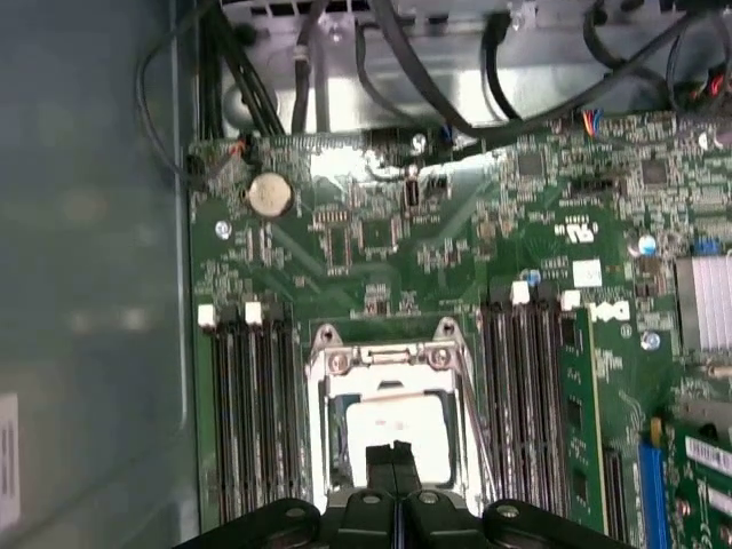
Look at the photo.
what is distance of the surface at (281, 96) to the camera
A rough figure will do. 23cm.
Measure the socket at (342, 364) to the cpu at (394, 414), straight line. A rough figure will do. 3cm.
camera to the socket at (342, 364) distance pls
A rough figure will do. 20cm.
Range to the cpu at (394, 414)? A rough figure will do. 20cm.
